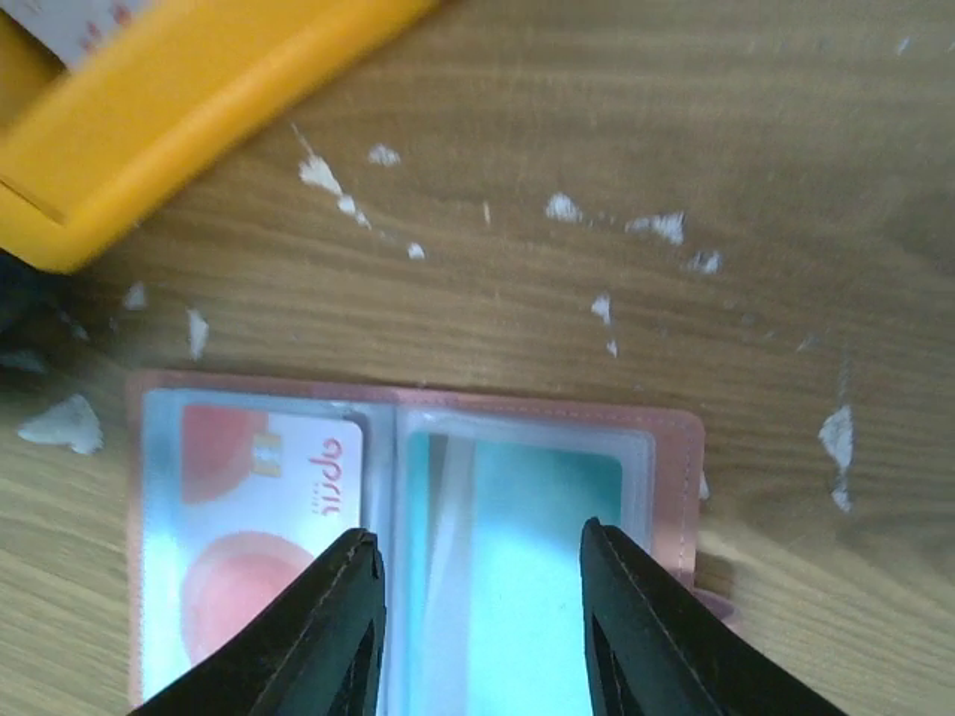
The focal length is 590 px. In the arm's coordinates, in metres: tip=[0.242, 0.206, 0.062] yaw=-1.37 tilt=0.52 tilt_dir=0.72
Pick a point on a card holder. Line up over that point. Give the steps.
Card holder: at (475, 488)
Spot straight below the gripper: (529, 501)
Error right in the picture: about -0.014 m
Error up in the picture: about 0.002 m
Picture right, in the arm's axes = (cos(yaw), sin(yaw)) = (cos(-1.37), sin(-1.37)) = (0.199, -0.980)
Picture up, in the arm's axes = (-sin(yaw), cos(yaw)) = (0.980, 0.199)
Move = error right * picture right + error up * picture up = -0.014 * (0.199, -0.980) + 0.002 * (0.980, 0.199) = (-0.001, 0.014) m
Goal = tip + move = (0.242, 0.206) + (-0.001, 0.014) = (0.241, 0.220) m
Distance to move = sqrt((-0.001)^2 + 0.014^2) = 0.014 m
Lined up to begin with (within 0.02 m)? 0.014 < 0.02, so yes
